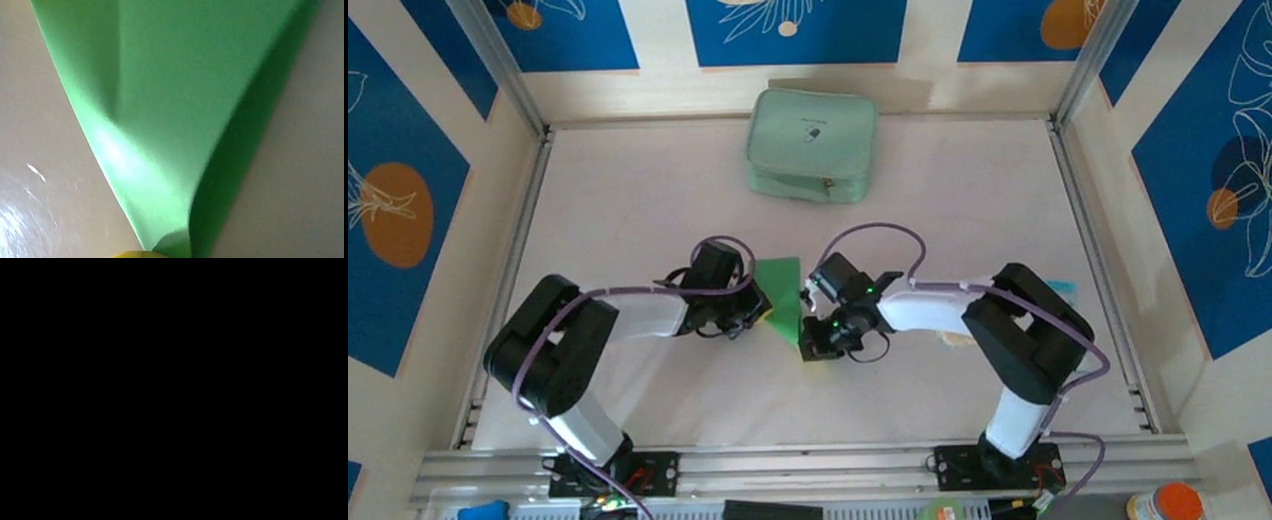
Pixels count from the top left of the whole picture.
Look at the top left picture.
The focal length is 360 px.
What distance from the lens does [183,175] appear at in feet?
0.260

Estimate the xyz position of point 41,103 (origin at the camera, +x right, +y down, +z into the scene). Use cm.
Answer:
(-3.6, -0.7, 9.6)

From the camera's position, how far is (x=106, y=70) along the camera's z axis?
8.2 cm

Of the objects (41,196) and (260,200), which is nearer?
(260,200)

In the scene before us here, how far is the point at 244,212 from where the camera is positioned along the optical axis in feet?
0.246

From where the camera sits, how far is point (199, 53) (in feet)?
0.230

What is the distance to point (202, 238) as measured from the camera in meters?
0.082

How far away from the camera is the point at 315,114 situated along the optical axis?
0.063 metres

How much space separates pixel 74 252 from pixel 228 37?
80 millimetres

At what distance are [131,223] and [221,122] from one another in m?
0.038

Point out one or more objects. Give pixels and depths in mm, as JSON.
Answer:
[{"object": "sheet", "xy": [185, 61], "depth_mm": 72}]

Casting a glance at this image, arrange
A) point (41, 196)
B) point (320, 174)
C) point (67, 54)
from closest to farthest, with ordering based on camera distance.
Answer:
point (320, 174) < point (67, 54) < point (41, 196)

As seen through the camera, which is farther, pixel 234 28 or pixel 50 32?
pixel 50 32

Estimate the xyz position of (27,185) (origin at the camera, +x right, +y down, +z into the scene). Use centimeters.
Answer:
(-4.7, 1.8, 11.0)

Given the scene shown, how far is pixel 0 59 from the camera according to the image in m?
0.100

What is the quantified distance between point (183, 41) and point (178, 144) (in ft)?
0.071

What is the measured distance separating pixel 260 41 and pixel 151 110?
0.089 feet

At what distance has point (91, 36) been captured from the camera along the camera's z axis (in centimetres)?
8.1
